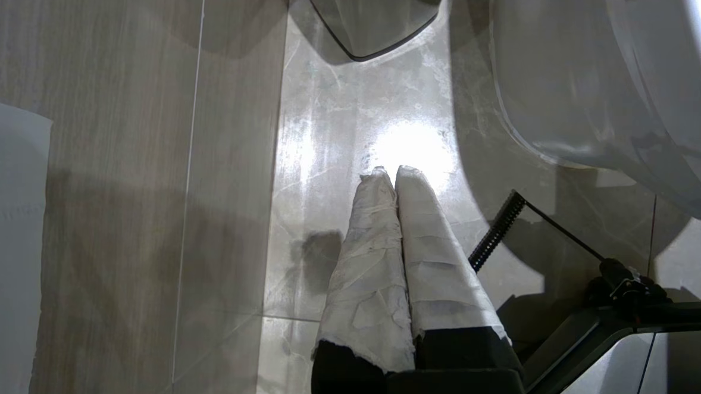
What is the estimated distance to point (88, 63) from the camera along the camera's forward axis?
0.234 meters

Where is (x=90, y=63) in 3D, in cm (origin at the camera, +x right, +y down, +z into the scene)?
(-15.8, -8.1, 23.6)

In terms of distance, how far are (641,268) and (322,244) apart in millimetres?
503

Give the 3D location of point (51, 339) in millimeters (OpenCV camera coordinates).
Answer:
(-170, 81, 219)

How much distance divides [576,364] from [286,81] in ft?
1.828

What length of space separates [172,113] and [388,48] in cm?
39.6

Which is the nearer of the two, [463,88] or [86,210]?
[86,210]

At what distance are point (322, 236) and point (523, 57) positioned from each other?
1.285ft

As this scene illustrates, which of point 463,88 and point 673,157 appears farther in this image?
point 463,88

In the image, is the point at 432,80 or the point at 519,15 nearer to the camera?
the point at 519,15

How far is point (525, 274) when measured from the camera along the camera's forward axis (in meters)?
0.606

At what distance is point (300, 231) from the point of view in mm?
621

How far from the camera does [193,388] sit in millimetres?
410

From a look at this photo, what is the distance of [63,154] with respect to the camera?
8.74 inches

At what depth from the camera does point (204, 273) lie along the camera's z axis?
0.411 meters

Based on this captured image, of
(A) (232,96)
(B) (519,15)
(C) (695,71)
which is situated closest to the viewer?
(C) (695,71)

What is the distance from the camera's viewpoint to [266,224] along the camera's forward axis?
605mm

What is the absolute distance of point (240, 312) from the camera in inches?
20.81

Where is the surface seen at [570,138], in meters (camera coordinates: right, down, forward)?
(0.292, -0.078, 0.507)

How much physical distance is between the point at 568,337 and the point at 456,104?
36.9cm

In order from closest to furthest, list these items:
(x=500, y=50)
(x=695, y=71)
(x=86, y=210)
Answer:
(x=695, y=71) → (x=86, y=210) → (x=500, y=50)

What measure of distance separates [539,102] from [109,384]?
22.33 inches

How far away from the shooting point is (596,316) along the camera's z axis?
0.464m
